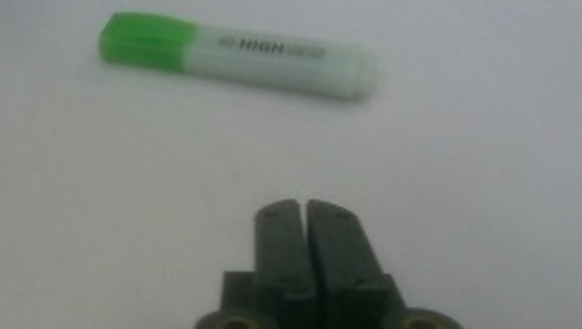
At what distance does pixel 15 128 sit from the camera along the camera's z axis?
0.684 feet

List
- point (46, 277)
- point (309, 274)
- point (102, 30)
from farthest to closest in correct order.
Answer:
point (102, 30)
point (46, 277)
point (309, 274)

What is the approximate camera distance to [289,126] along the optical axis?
21.9cm

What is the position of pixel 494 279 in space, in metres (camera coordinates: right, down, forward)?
(0.069, 0.040, 0.181)

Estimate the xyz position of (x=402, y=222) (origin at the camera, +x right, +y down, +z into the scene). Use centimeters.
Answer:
(4.0, 2.1, 19.3)

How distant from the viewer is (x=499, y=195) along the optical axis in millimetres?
204

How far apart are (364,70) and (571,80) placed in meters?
0.098

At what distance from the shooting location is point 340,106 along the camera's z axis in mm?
229

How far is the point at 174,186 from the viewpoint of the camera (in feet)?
0.643

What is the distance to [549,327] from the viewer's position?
6.73 inches

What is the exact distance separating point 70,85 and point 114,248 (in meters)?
0.088

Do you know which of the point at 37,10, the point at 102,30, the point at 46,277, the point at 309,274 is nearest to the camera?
the point at 309,274

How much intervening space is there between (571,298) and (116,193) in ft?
0.537

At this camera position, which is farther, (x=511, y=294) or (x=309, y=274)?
(x=511, y=294)

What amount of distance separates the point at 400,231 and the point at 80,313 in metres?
0.114

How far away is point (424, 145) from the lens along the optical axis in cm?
21.8

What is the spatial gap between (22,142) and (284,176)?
0.350 feet

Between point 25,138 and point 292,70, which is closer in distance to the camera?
point 25,138

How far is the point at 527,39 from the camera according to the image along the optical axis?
266 mm

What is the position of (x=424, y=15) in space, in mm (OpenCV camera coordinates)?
(66, -74, 274)

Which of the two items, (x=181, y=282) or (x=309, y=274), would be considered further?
(x=181, y=282)

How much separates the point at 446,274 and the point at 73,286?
0.127m

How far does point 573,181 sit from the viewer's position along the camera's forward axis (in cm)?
21.2
